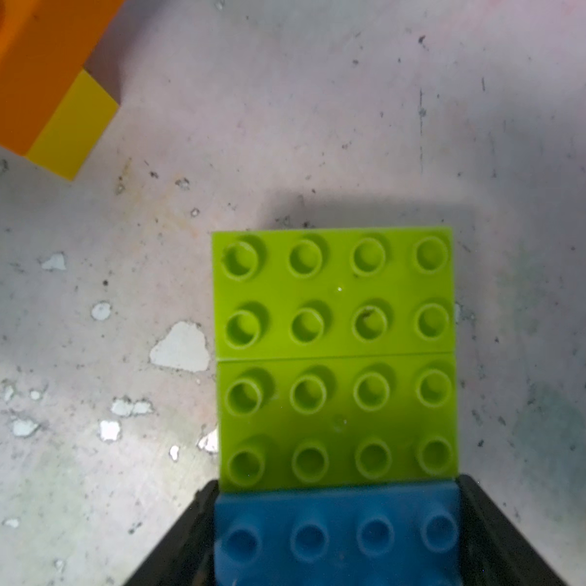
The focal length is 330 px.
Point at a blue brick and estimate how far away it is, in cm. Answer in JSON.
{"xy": [263, 556], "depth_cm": 7.6}
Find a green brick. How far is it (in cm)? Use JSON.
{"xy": [312, 411], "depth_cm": 7.5}
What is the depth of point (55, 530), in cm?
10.9
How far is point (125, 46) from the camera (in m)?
0.11
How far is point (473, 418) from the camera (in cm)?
11.7
